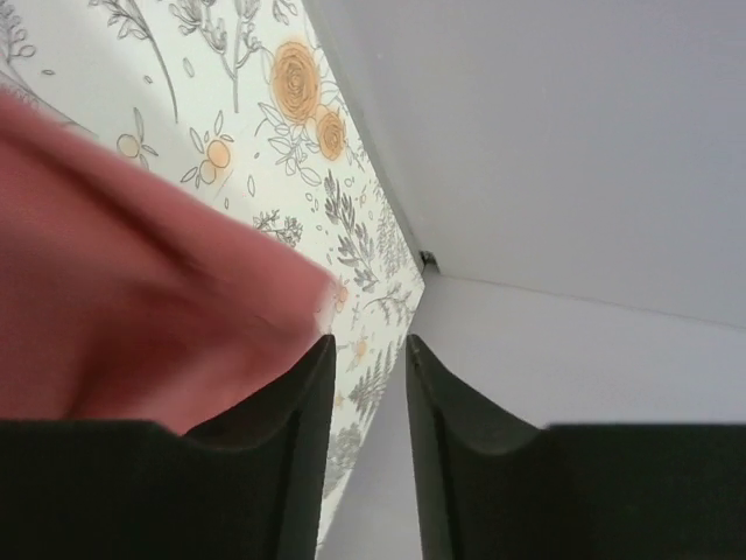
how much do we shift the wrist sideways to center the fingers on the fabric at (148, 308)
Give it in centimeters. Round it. 8 centimeters to the left
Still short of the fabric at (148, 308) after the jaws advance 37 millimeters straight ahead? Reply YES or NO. NO
